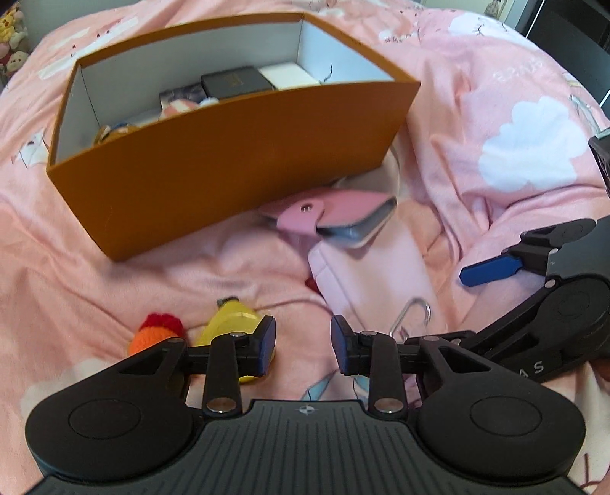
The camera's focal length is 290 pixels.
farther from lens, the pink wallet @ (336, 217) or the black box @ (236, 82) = the black box
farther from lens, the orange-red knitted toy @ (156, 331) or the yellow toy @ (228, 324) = the yellow toy
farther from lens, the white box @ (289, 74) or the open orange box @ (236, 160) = the white box
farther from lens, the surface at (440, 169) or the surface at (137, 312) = the surface at (440, 169)
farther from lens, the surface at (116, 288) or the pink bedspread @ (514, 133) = the pink bedspread @ (514, 133)
